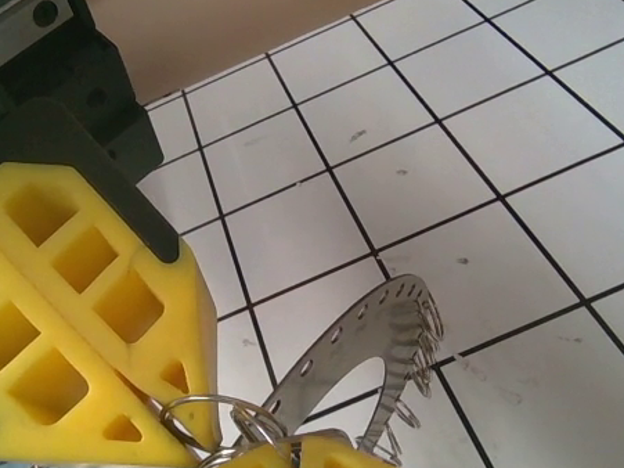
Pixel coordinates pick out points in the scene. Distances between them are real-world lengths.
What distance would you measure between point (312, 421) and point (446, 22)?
41.2cm

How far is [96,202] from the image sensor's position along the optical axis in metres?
0.10

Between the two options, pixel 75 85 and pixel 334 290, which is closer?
pixel 75 85

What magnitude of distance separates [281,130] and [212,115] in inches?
3.47

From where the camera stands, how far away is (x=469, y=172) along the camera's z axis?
1.411 ft

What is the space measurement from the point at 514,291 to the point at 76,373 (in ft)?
1.03

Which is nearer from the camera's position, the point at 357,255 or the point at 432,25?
the point at 357,255

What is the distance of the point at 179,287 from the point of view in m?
0.10

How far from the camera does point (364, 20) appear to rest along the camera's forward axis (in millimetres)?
597

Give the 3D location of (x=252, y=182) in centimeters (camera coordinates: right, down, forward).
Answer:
(-5.3, -4.5, 48.7)

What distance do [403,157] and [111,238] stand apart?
1.245ft

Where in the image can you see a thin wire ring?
(209,417)

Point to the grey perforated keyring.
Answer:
(382,339)

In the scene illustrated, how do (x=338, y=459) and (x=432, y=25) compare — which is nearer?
(x=338, y=459)

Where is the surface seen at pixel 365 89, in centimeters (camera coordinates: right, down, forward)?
(5.0, -13.5, 52.4)

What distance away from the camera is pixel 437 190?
426 mm

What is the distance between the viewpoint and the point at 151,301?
0.10m

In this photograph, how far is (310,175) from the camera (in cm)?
47.2

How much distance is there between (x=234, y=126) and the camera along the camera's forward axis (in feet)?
1.77
